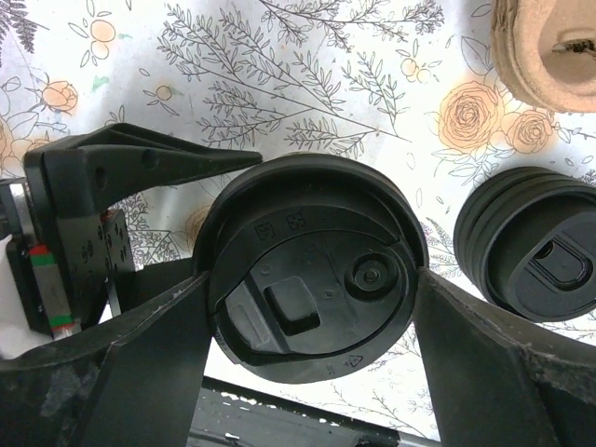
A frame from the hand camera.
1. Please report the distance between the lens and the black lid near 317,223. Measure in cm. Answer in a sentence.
From the viewpoint of this photo, the black lid near 317,223 is 12.6 cm away.
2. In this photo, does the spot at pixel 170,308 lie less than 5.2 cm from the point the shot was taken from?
Nope.
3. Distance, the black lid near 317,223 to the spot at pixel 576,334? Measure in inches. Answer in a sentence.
The real-world distance between the black lid near 317,223 and the spot at pixel 576,334 is approximately 10.9 in.
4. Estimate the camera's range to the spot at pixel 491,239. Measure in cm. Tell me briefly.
The spot at pixel 491,239 sits 21.9 cm from the camera.
